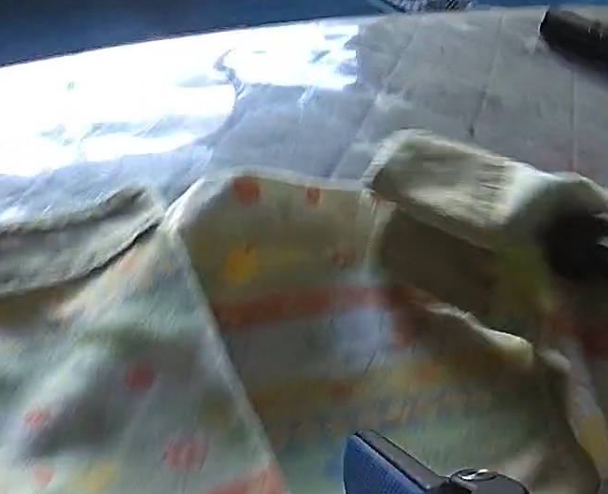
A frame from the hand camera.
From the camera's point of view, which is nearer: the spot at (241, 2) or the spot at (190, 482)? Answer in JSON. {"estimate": "spot at (190, 482)"}
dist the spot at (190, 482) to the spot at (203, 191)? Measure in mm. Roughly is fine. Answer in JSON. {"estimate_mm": 98}
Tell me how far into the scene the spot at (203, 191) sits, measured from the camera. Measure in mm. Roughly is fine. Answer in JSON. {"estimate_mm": 235}
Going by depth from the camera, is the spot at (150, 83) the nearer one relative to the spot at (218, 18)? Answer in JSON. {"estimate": true}
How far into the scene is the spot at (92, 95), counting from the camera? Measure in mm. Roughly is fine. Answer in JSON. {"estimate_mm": 346}
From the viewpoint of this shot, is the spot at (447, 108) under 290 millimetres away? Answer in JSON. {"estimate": false}
